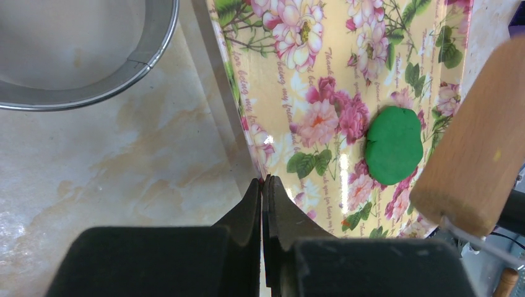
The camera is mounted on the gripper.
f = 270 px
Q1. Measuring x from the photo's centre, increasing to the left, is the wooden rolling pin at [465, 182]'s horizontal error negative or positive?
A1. negative

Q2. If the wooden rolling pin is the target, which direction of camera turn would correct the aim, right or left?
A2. right

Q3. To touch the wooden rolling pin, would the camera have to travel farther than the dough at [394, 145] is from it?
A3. no

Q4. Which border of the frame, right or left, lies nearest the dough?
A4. right

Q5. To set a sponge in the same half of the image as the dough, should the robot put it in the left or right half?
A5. right

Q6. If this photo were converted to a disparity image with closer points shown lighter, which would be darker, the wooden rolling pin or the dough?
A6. the dough

